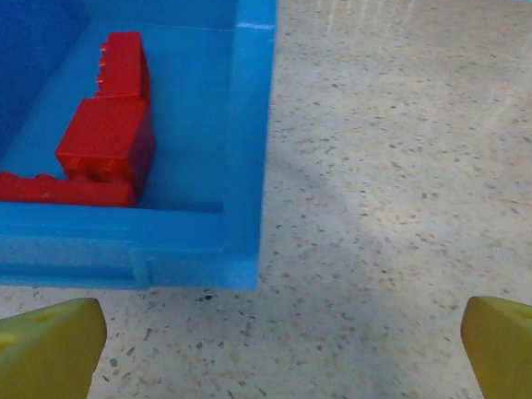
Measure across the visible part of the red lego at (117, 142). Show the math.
Physical span ≈ 4.1 cm
Edge pixels: (66, 130), (153, 152)
Apparent span = √((153 − 66)² + (152 − 130)²) = 90 px
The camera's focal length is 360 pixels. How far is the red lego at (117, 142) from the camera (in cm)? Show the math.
Depth = focal length × physical span / apparent span = 360 × 4.1 / 90 = 16.4 cm
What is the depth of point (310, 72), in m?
0.269
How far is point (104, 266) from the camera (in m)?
0.124
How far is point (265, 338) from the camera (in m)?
0.150
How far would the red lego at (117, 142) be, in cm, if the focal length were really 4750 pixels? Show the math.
Depth = focal length × physical span / apparent span = 4750 × 4.1 / 90 = 216.4 cm
